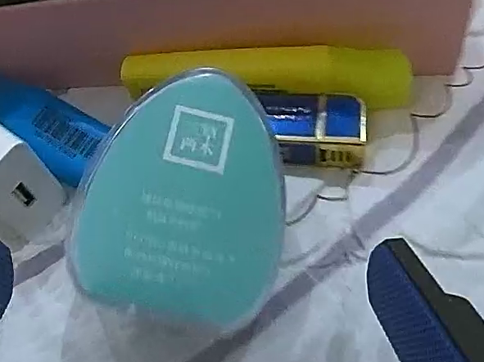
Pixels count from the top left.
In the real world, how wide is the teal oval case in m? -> 0.051 m
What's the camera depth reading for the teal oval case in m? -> 0.121 m
